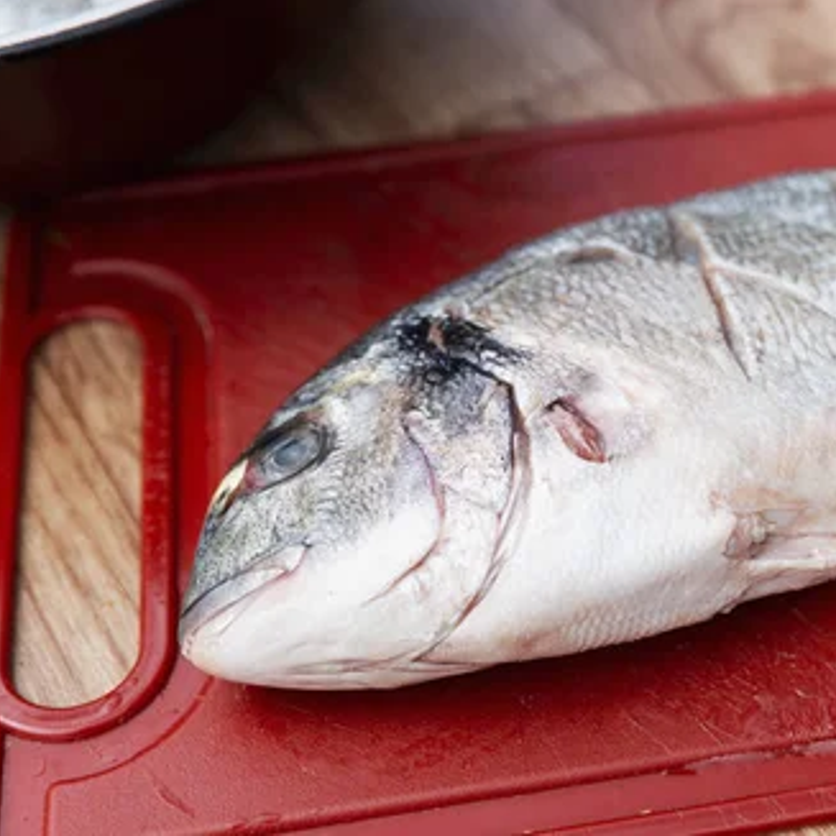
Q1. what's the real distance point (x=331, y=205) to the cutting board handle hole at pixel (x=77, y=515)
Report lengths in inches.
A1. 4.3 in

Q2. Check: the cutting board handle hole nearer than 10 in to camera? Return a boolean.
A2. False

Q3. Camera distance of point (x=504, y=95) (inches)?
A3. 25.9 in

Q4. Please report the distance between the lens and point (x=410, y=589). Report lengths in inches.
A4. 19.1 in

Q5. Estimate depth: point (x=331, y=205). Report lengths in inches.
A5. 24.5 in

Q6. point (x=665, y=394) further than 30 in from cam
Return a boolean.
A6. False

